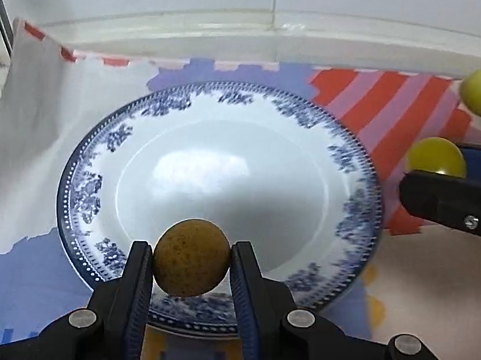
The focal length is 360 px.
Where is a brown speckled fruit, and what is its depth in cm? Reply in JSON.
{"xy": [193, 253], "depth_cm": 11.2}
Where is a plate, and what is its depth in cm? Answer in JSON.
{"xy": [254, 161], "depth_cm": 25.6}
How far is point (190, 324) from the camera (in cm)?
16.4
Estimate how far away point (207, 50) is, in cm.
33.5
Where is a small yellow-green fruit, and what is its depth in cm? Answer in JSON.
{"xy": [435, 155], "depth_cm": 11.8}
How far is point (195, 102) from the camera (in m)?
0.301
